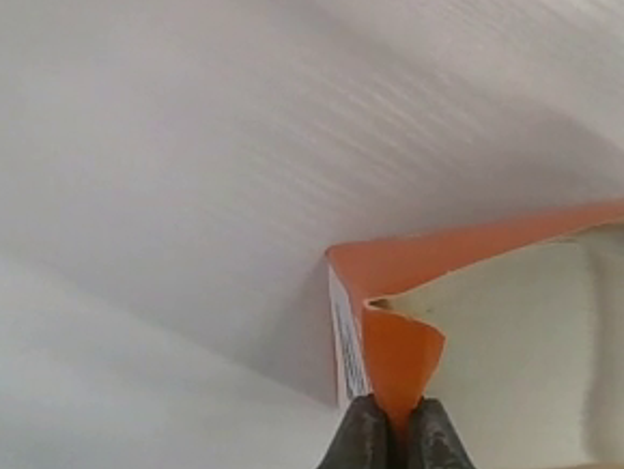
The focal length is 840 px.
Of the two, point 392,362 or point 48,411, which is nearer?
point 392,362

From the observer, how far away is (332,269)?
0.822 feet

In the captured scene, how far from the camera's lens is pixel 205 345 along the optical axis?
26.6 centimetres

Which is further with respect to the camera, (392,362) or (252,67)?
(252,67)

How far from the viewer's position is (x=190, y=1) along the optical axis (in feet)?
0.848

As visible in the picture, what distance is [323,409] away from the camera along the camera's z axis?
26.9 cm

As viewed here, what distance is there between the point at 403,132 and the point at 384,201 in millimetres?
22

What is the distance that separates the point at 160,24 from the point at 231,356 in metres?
0.101

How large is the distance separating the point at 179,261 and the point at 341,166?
5.7 cm

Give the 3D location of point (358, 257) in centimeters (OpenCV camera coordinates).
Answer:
(1.4, 0.7, 24.8)

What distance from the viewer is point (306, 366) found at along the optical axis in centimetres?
26.7

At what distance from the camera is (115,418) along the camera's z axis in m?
0.267

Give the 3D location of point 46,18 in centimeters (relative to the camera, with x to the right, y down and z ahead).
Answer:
(-7.5, -6.1, 25.8)

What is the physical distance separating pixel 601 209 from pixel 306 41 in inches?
4.14

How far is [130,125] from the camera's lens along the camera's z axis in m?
0.261

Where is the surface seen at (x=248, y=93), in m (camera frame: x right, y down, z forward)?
(-0.018, -0.042, 0.261)

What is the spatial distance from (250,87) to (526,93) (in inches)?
3.34

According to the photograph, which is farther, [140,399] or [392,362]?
[140,399]

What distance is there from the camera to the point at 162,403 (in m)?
0.267

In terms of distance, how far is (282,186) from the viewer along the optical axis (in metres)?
0.263

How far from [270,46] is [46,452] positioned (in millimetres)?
143
